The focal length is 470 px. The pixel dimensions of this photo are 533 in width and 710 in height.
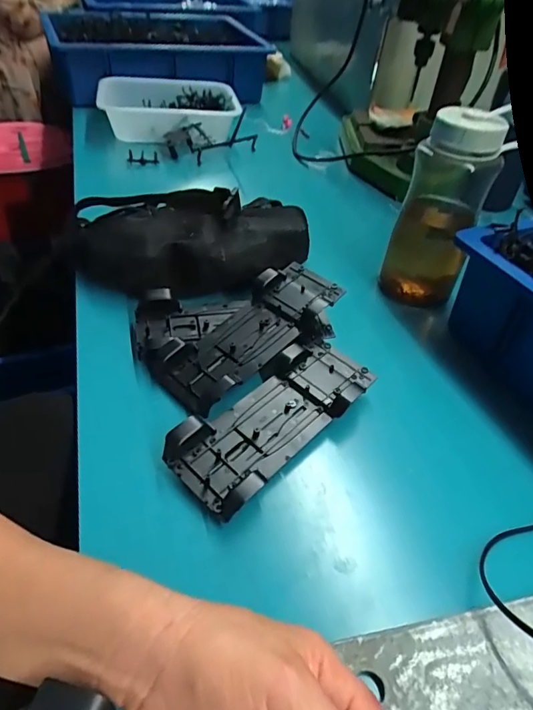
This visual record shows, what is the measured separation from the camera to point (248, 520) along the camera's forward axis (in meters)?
0.35

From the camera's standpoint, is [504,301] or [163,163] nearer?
[504,301]

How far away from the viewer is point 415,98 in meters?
0.87

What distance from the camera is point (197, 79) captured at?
965 mm

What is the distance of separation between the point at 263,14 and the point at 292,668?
5.236 feet

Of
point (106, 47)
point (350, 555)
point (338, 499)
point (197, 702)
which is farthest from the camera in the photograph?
point (106, 47)

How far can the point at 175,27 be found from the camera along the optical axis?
102.8cm

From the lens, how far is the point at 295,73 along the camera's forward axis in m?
1.29

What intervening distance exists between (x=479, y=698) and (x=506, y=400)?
0.25 m

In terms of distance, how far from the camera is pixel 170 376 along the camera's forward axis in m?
0.43

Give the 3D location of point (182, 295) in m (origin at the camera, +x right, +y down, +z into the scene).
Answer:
(-0.093, -0.065, 0.511)

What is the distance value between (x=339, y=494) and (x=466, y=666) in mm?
132

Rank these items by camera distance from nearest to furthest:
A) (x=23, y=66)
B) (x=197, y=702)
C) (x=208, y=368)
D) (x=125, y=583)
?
(x=197, y=702)
(x=125, y=583)
(x=208, y=368)
(x=23, y=66)

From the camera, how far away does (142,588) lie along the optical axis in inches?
8.78

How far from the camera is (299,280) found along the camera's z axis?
0.49m

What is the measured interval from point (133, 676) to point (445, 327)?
1.464 ft

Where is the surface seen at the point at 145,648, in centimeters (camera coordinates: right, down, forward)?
(-5.3, 12.9, 20.4)

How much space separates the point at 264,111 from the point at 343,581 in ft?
3.72

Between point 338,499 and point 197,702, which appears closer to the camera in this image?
point 197,702

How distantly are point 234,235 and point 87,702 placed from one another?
16.48 inches

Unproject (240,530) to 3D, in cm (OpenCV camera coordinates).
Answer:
(-1.9, 12.9, 34.1)

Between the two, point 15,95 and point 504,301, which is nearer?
point 504,301

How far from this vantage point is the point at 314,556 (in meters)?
0.33
